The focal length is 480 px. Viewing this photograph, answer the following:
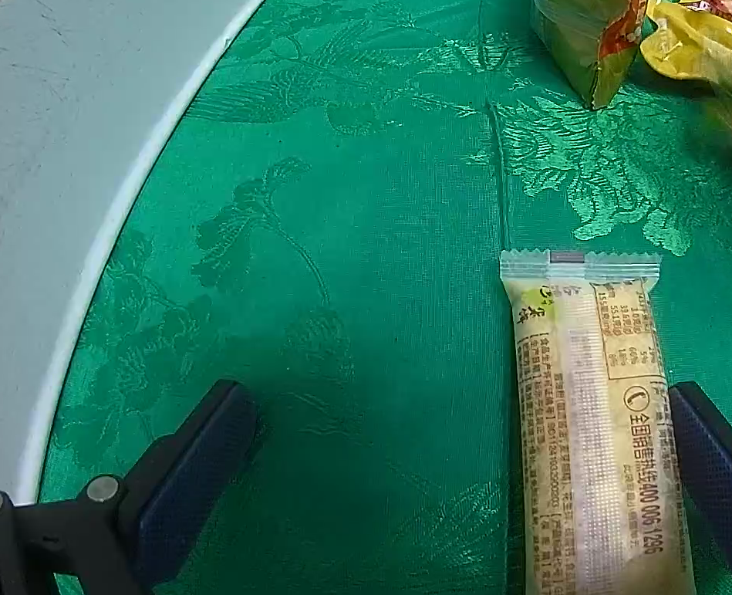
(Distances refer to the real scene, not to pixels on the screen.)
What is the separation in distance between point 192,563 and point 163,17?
198 mm

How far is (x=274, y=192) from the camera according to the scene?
16.0 cm

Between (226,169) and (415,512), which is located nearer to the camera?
(415,512)

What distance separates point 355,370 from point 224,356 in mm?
39

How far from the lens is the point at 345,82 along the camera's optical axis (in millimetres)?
189

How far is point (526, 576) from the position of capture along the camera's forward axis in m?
0.085

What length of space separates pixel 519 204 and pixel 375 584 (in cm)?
11.8

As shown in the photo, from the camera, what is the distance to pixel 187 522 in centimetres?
8.2

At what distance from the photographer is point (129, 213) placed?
168 millimetres

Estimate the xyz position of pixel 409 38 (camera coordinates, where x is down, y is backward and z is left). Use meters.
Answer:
(-0.124, -0.203, -0.017)

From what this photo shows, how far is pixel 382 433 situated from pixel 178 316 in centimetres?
7.2

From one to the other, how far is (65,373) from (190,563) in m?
0.075

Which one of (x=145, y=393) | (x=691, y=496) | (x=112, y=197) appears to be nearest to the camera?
(x=691, y=496)

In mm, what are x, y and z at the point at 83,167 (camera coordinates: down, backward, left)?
(-41, -139, 100)

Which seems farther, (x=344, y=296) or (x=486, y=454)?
(x=344, y=296)

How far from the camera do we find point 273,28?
0.228m

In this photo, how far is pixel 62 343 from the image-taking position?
5.30 inches

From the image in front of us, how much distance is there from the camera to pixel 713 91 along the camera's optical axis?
158 millimetres

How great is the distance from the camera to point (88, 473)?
118 mm

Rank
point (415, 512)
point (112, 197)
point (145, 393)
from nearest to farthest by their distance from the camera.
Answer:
point (415, 512)
point (145, 393)
point (112, 197)

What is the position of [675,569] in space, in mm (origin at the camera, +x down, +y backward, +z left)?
(60, -72, -60)

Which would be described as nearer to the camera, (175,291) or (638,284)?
(638,284)

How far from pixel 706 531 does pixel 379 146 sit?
6.29 inches
